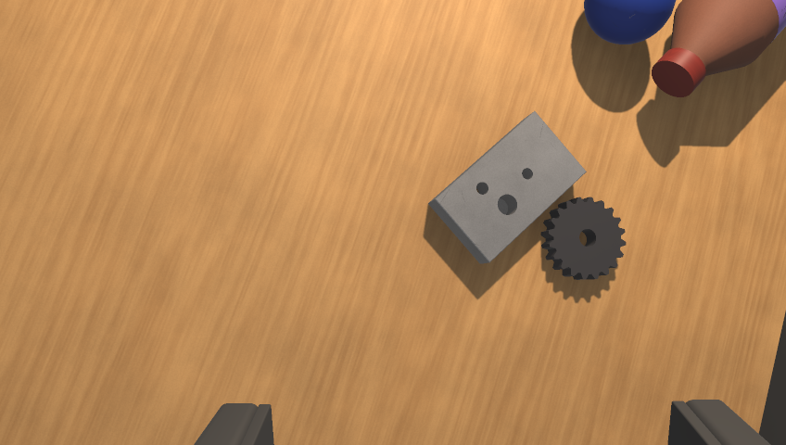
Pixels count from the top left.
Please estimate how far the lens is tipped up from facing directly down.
12°.
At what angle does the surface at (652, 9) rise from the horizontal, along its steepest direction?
38°.
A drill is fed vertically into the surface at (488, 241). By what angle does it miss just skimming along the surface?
90°.
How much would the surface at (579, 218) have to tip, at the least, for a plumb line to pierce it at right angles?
0°.
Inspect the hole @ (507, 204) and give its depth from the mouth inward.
1.6 centimetres.
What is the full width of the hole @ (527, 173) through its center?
0.7 centimetres.
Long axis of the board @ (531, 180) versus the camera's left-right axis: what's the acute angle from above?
42°.
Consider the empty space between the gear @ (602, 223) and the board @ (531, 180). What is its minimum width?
0.6 centimetres.
